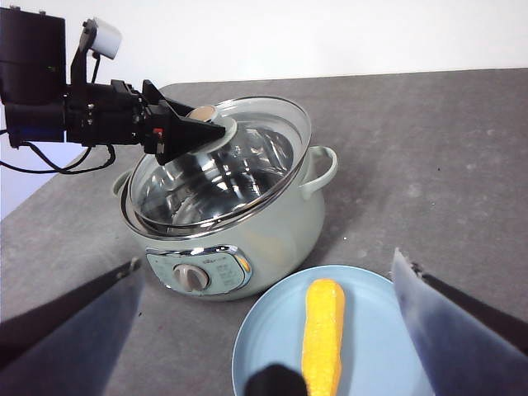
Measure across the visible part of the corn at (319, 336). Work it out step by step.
True size ~ 3.7 cm
Edge pixels: (304, 336), (342, 338)
Apparent size = sqrt((342 - 304)**2 + (338 - 336)**2) = 38 px
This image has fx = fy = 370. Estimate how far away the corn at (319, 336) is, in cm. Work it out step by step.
Distance from the camera = focal length * true size / apparent size = 370 * 3.7 / 38 = 36.0 cm
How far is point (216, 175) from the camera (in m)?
0.566
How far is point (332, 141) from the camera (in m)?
0.651
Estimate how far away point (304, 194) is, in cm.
41.4
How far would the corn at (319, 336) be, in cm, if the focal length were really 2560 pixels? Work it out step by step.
Distance from the camera = focal length * true size / apparent size = 2560 * 3.7 / 38 = 249.3 cm
